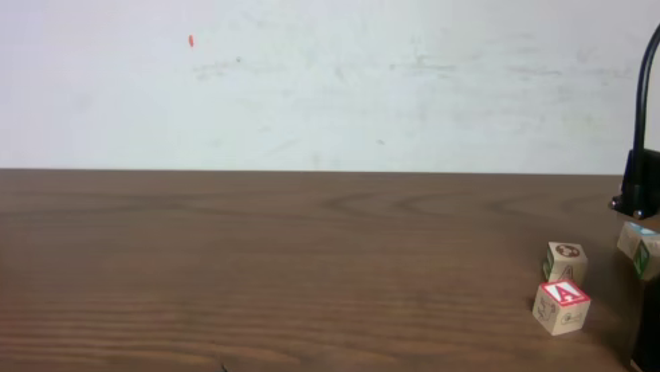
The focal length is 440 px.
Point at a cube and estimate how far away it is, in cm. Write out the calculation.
Pixel: (561, 309)
Edge pixels: (540, 286), (581, 327)
Apparent size = sqrt((581 - 540)**2 + (327 - 286)**2) = 58 px
True size ~ 4.6 cm
Distance from the camera = focal length * true size / apparent size = 440 * 4.6 / 58 = 34.9 cm
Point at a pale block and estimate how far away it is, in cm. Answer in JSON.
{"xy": [656, 255], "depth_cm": 39.2}
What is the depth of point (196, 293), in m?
0.37
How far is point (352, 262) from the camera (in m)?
0.42
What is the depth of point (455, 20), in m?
0.50
